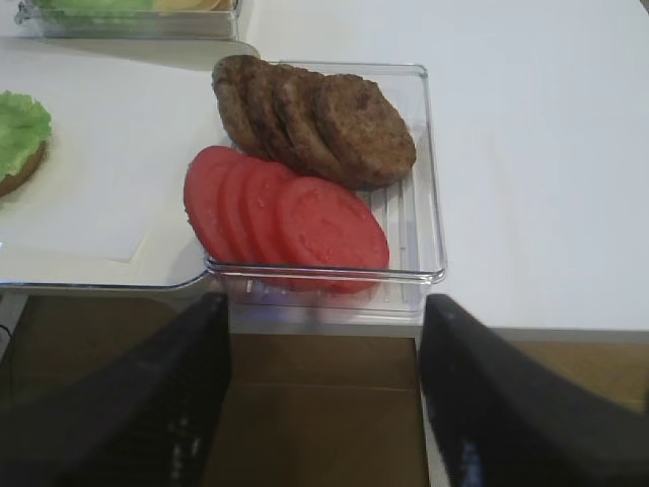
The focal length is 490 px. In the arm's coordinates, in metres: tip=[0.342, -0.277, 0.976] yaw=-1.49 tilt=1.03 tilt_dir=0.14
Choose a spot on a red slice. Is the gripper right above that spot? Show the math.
Red slice: at (206, 172)
Spot straight below the gripper: (351, 471)
Offset right in the image: about -0.075 m
Offset up in the image: about 0.142 m
Image right, in the arm's axes = (cos(yaw), sin(yaw)) = (cos(-1.49), sin(-1.49)) = (0.081, -0.997)
Image up, in the arm's axes = (-sin(yaw), cos(yaw)) = (0.997, 0.081)
Move = offset right * image right + offset up * image up = -0.075 * (0.081, -0.997) + 0.142 * (0.997, 0.081) = (0.135, 0.086) m
Goal = tip + move = (0.342, -0.277) + (0.135, 0.086) = (0.477, -0.191) m
Length of the move = sqrt(0.135^2 + 0.086^2) = 0.160 m
Lined up (within 0.02 m)? 0.160 >= 0.02, so no
